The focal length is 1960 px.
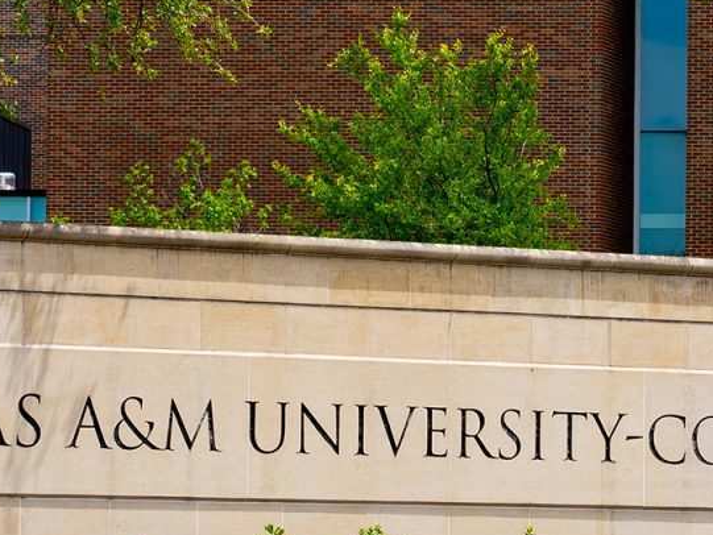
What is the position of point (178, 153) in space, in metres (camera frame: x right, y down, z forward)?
(-3.26, -2.08, 36.34)

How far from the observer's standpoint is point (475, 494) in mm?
15951

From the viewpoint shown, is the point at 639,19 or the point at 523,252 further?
the point at 639,19

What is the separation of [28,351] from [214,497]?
185 cm

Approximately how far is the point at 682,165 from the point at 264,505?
73.1ft

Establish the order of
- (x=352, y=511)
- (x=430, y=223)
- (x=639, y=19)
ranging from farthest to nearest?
(x=639, y=19)
(x=430, y=223)
(x=352, y=511)

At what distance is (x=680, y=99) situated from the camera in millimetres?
36557

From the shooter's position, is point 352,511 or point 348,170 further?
point 348,170

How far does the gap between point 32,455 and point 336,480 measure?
7.95 ft

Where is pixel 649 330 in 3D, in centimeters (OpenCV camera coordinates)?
(247, 53, 1642)

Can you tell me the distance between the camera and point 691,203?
119 ft

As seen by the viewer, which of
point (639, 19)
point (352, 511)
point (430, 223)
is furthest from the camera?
point (639, 19)

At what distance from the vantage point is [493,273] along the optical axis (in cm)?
1626

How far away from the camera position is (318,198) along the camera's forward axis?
103ft

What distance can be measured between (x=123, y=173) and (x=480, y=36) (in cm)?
703

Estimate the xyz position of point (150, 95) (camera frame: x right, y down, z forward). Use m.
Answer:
(-3.78, -3.16, 36.56)

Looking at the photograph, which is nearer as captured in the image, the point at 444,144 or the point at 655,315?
the point at 655,315

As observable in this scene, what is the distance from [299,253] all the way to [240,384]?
1.16 meters

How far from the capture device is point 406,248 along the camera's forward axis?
16.1m

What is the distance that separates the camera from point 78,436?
50.4 feet

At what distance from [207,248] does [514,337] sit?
8.66 feet

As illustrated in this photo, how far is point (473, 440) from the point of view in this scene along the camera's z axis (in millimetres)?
15994

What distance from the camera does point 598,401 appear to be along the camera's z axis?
16.3m
